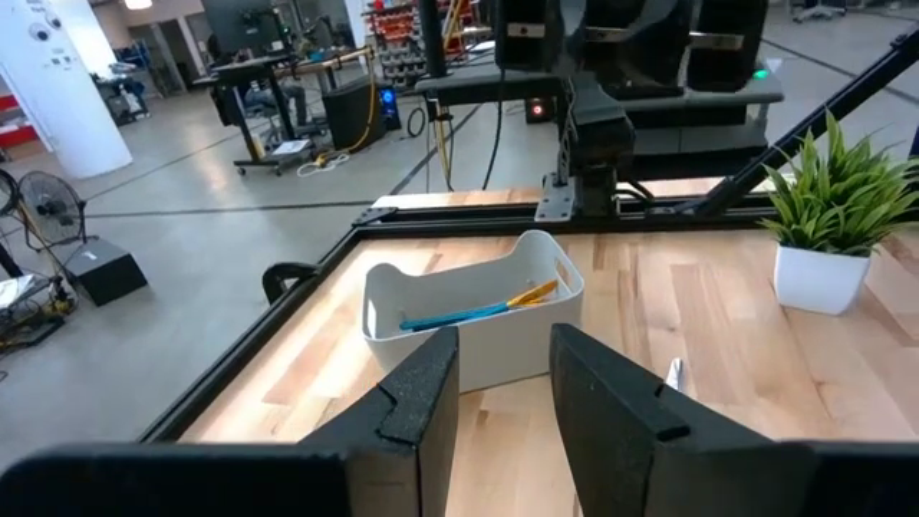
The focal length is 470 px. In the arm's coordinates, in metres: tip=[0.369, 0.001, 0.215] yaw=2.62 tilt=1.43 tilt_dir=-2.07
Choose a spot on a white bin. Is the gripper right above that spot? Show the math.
White bin: at (503, 338)
Going straight down, the gripper lands: below the picture
Error right in the picture ≈ -0.007 m
Error up in the picture ≈ 0.228 m
Picture right, in the arm's axes = (cos(yaw), sin(yaw)) = (cos(2.62), sin(2.62)) = (-0.867, 0.498)
Picture up, in the arm's axes = (-sin(yaw), cos(yaw)) = (-0.498, -0.867)
Move = error right * picture right + error up * picture up = -0.007 * (-0.867, 0.498) + 0.228 * (-0.498, -0.867) = (-0.107, -0.201) m
New position = tip + move = (0.369, 0.001) + (-0.107, -0.201) = (0.262, -0.200) m
Distance to move = sqrt((-0.107)^2 + (-0.201)^2) = 0.228 m
Lined up (within 0.02 m)? 0.228 >= 0.02, so no
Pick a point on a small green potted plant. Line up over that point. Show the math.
Small green potted plant: at (847, 198)
Going straight down, the gripper lands: below the picture
Error right in the picture ≈ 0.289 m
Error up in the picture ≈ 0.273 m
Picture right, in the arm's axes = (cos(yaw), sin(yaw)) = (cos(2.62), sin(2.62)) = (-0.867, 0.498)
Picture up, in the arm's axes = (-sin(yaw), cos(yaw)) = (-0.498, -0.867)
Move = error right * picture right + error up * picture up = 0.289 * (-0.867, 0.498) + 0.273 * (-0.498, -0.867) = (-0.387, -0.093) m
New position = tip + move = (0.369, 0.001) + (-0.387, -0.093) = (-0.018, -0.092) m
Distance to move = sqrt((-0.387)^2 + (-0.093)^2) = 0.398 m
Already lined up (within 0.02 m)? 0.398 >= 0.02, so no
